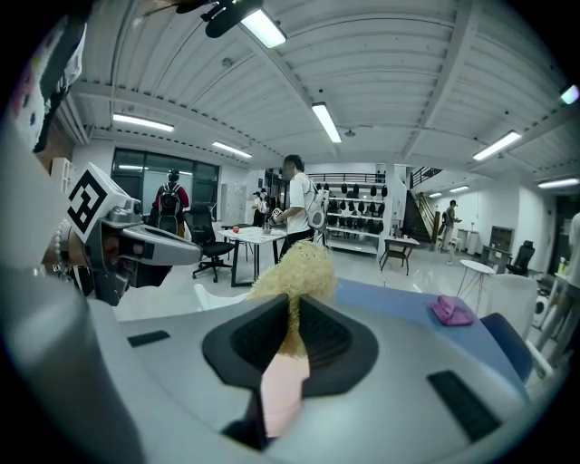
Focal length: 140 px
Say whether the point at [258, 144] is located less than 2.2 meters from the camera that shot this. (Y/N)
Answer: N
Compare the depth of the point at [393, 158] and the point at [260, 145]; which is closer to the camera?
Answer: point at [393, 158]
Ranking the point at [193, 304] and the point at [363, 248] by distance from the camera, which comes out farther?
Answer: point at [363, 248]
